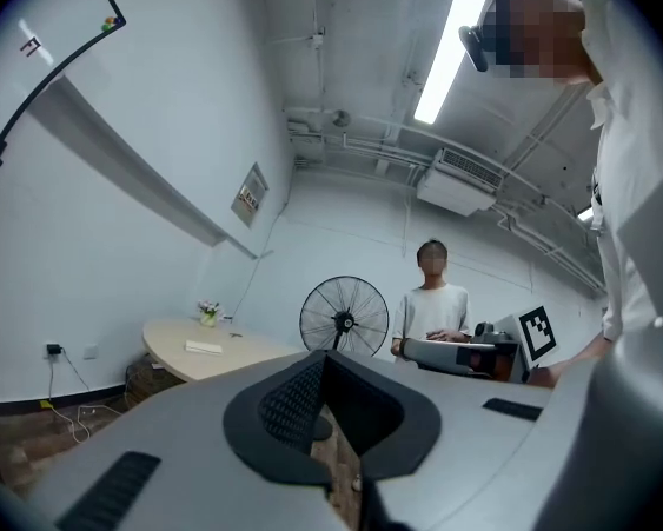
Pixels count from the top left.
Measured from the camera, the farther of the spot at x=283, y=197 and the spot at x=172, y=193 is the spot at x=283, y=197.
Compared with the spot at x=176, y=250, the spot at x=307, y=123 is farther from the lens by 0.79m.
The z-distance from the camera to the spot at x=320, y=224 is 2.42m.
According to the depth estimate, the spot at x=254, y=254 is 2.11m from the camera.
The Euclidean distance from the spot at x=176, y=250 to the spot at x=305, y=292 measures 1.47m.
